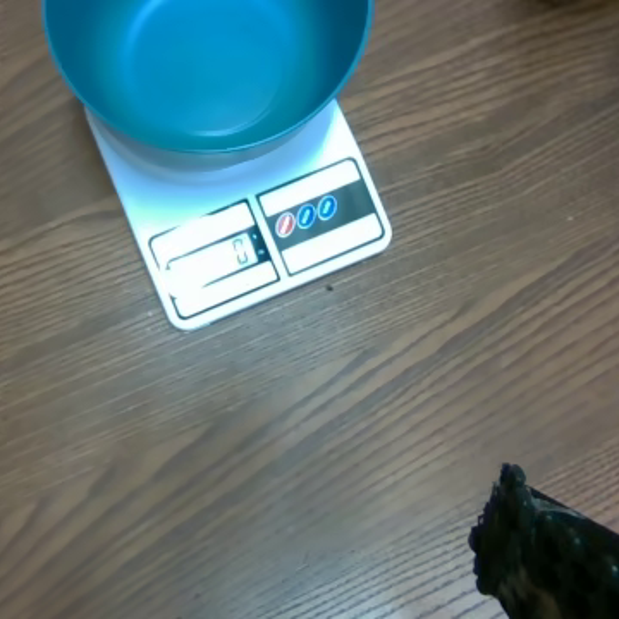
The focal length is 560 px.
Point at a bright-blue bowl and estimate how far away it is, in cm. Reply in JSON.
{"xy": [205, 74], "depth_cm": 34.2}
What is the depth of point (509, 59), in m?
0.385
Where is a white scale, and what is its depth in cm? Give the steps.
Location: (248, 226)
Opposite edges: (132, 227), (353, 138)
Size in pixels = sqrt((353 - 132)^2 + (227 - 138)^2) = 238 px
Real size ≈ 15.1 cm
Distance from the camera = focal length * real size / size in pixels = 560 * 15.1 / 238 = 35.5 cm
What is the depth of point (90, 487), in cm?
35.0
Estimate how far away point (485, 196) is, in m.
0.373
